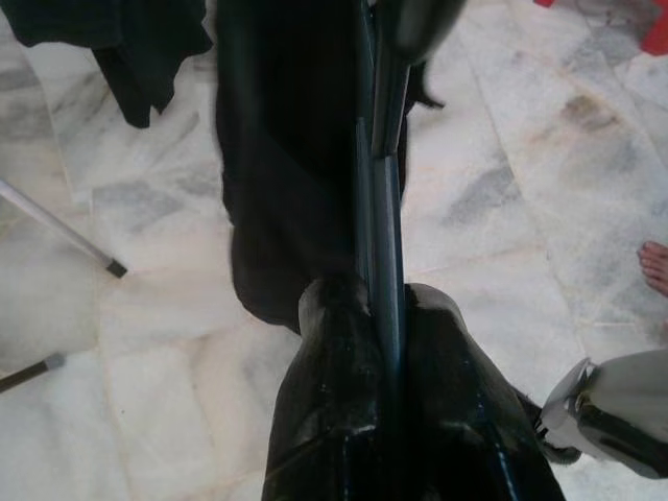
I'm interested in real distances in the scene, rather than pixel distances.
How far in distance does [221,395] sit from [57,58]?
2.701ft

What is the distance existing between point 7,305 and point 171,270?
0.982 ft

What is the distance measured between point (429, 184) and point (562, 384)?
0.50 meters

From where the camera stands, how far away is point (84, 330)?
75.9 centimetres

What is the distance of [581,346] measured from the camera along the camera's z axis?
74.4cm

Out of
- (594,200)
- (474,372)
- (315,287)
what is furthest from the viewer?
(594,200)

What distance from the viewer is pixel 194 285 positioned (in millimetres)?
789

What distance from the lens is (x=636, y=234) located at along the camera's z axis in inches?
32.51

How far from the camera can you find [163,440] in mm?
701

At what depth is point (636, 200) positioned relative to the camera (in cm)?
85.3

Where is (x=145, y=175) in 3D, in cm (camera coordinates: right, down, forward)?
(-38.8, -15.2, 85.6)

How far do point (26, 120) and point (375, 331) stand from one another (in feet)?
3.57

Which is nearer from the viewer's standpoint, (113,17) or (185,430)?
(113,17)

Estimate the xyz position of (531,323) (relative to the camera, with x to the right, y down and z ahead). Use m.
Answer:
(0.347, 0.129, 0.763)

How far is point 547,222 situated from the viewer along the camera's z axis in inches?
32.99

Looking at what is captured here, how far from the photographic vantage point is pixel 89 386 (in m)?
0.73

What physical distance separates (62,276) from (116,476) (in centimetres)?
37.0

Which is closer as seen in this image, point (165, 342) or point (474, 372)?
point (474, 372)

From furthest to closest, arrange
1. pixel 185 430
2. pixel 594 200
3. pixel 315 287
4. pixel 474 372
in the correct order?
pixel 594 200 > pixel 185 430 > pixel 315 287 > pixel 474 372

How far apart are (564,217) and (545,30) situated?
49.1 centimetres

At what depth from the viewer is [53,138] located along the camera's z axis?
0.88 m

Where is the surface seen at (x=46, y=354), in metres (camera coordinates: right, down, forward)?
(-0.512, 0.181, 0.745)

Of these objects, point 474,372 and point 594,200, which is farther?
point 594,200
